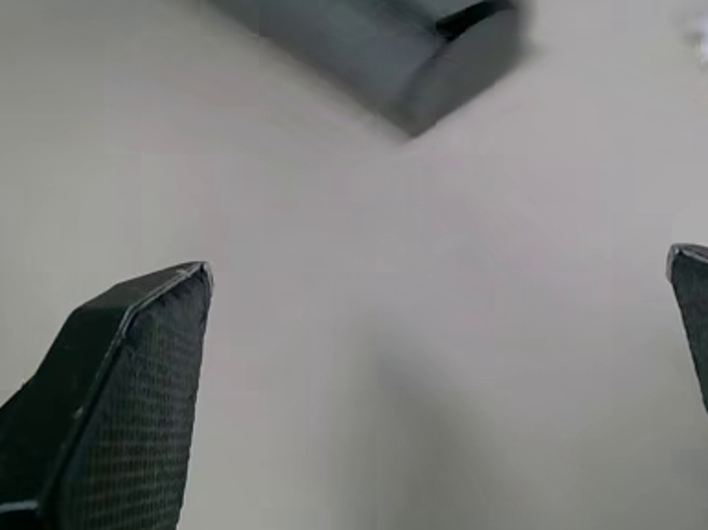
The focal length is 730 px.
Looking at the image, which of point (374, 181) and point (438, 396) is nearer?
point (438, 396)

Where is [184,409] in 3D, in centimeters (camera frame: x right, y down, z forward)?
(-2.1, 1.7, 8.9)

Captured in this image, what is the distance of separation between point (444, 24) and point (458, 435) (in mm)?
122

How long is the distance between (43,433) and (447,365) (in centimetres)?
11.8

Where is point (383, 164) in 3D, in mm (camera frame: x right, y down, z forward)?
(9, -31, 220)

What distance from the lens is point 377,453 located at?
0.16 m

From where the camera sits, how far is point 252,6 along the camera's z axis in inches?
10.34

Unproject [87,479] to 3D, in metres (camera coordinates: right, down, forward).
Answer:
(-0.022, 0.018, 0.062)

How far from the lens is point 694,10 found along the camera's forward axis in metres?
0.27

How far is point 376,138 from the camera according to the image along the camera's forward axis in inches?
8.99

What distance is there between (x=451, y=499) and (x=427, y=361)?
0.03 m

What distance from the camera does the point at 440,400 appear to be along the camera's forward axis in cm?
16.3

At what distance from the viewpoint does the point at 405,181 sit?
0.22 metres

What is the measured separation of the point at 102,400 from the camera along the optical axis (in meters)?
0.06

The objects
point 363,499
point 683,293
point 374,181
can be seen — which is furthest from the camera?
point 374,181

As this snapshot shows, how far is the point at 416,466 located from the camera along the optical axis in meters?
0.15

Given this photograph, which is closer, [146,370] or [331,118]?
[146,370]

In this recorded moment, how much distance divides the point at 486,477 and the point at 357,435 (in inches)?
1.13

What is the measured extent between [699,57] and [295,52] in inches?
5.70

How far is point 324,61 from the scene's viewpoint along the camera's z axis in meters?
0.25

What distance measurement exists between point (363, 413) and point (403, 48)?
0.11 m

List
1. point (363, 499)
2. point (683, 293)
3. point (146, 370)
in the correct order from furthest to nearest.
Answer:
point (363, 499), point (683, 293), point (146, 370)
